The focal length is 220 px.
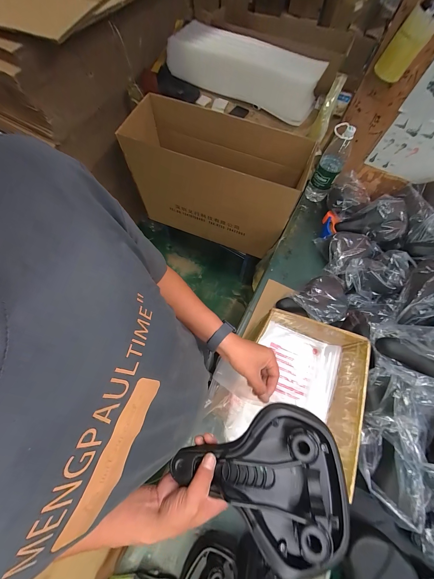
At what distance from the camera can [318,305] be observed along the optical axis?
808mm

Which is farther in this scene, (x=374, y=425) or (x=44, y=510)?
(x=374, y=425)

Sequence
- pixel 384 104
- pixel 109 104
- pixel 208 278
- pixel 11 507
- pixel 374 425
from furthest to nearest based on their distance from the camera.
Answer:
pixel 208 278 → pixel 109 104 → pixel 384 104 → pixel 374 425 → pixel 11 507

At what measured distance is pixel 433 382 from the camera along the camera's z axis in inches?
20.30

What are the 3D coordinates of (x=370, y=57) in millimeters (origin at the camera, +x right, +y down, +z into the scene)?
(457, -689, 664)

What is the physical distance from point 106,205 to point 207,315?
0.915ft

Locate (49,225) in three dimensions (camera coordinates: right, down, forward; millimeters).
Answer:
(-137, -52, 183)

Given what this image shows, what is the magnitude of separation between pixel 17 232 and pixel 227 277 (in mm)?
1552

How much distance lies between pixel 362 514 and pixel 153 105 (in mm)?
1804

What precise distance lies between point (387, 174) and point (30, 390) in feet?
4.18

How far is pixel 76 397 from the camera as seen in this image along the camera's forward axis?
0.584 ft

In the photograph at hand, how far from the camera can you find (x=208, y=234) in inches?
52.12

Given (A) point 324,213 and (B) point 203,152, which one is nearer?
(A) point 324,213

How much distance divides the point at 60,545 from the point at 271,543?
9.74 inches

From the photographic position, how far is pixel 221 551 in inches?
23.51

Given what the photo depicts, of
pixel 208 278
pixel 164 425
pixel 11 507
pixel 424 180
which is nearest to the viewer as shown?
pixel 11 507

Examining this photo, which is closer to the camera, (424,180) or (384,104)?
(384,104)

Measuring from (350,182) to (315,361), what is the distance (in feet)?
2.39

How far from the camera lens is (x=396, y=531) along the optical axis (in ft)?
2.13

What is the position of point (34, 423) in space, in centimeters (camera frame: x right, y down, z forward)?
(-12.6, 9.3, 15.5)

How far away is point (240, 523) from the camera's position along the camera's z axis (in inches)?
26.32

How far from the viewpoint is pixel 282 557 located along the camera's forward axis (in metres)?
0.28

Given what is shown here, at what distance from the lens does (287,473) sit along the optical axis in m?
0.33
